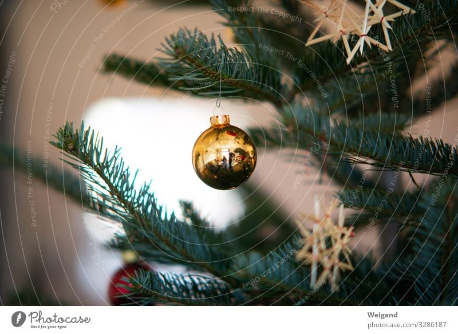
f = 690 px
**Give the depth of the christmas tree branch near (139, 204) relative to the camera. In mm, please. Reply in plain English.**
Approximately 394 mm.

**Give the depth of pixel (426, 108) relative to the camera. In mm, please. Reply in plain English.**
Approximately 501 mm.

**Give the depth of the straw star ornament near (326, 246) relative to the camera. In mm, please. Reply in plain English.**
Approximately 461 mm.

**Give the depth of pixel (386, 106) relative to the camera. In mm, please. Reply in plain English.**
Approximately 541 mm.

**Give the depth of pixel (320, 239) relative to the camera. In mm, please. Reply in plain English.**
Approximately 463 mm.

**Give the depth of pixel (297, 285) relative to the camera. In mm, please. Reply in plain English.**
Approximately 412 mm.

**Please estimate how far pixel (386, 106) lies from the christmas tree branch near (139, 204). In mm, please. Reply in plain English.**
That's roughly 239 mm.

